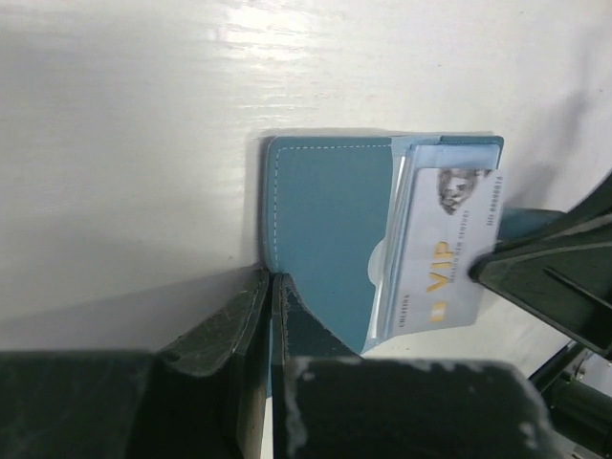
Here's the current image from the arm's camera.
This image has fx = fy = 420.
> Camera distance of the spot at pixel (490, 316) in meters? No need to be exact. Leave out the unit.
0.31
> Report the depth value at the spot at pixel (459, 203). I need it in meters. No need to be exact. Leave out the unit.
0.20
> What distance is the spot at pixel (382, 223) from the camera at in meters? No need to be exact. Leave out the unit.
0.18
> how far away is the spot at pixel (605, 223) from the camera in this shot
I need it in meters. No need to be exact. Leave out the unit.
0.23
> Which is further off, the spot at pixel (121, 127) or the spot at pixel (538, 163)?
spot at pixel (538, 163)
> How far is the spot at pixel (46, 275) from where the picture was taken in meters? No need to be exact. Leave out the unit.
0.10
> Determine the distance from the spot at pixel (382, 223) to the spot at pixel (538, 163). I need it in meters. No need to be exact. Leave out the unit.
0.17
